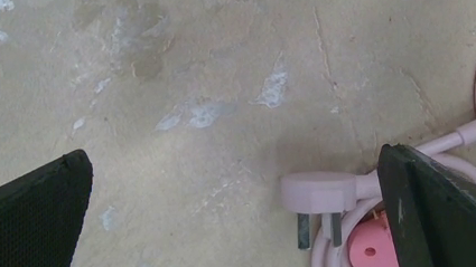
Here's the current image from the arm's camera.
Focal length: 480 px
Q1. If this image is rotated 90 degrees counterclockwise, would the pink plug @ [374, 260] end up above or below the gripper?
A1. above

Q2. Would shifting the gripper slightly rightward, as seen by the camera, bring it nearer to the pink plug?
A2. yes

